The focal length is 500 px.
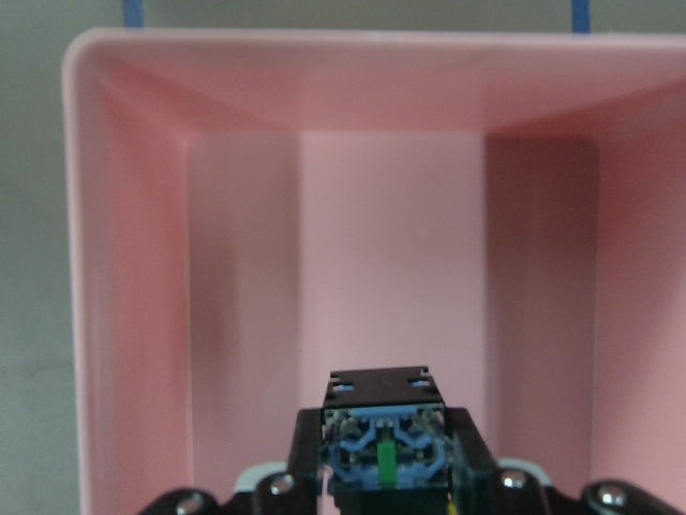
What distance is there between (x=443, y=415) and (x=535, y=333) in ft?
0.487

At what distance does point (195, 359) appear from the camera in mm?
255

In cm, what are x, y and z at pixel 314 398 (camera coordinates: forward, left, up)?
(25.9, 1.6, -7.2)

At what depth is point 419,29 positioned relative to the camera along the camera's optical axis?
10.24 inches

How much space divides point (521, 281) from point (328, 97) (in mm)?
142

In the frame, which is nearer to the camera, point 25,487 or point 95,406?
point 95,406

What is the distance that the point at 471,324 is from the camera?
0.264 metres

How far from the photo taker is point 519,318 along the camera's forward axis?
265 mm

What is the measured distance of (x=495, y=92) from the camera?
19.6 cm

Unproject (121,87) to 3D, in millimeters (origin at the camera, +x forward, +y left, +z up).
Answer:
(178, 80, 62)

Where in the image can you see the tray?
(75, 269)

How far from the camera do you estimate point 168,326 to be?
0.235m

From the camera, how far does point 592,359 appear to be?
266 mm

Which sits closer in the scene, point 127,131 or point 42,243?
point 127,131

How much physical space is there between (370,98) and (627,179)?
0.137 metres

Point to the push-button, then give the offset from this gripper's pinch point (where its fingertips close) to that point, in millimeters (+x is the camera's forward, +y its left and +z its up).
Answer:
(383, 440), offset (-27, 2, 9)

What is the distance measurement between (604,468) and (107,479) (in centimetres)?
23.6

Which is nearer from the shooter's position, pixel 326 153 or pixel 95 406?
pixel 95 406

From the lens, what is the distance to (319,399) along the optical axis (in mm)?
260
